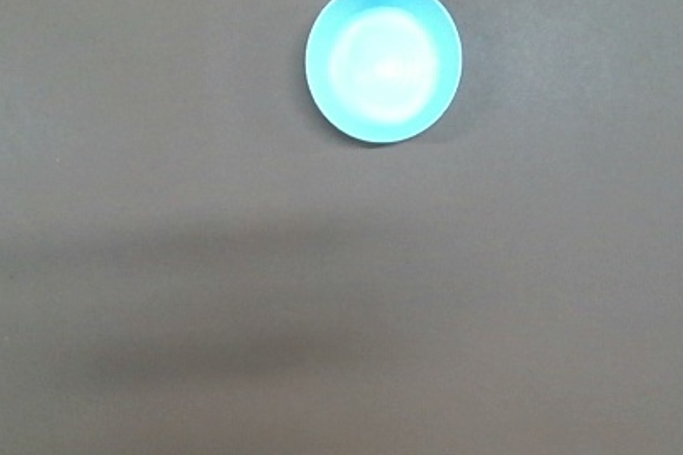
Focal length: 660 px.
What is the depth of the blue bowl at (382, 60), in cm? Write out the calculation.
Physical span ~ 12.4 cm
Edges: (305, 60), (462, 60)
Span in pixels = 462 - 305 = 157 px
Distance = focal length * physical span / span in pixels = 660 * 12.4 / 157 = 52.1 cm
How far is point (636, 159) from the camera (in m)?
0.546
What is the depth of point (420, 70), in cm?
53.8
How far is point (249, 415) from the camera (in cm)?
61.8
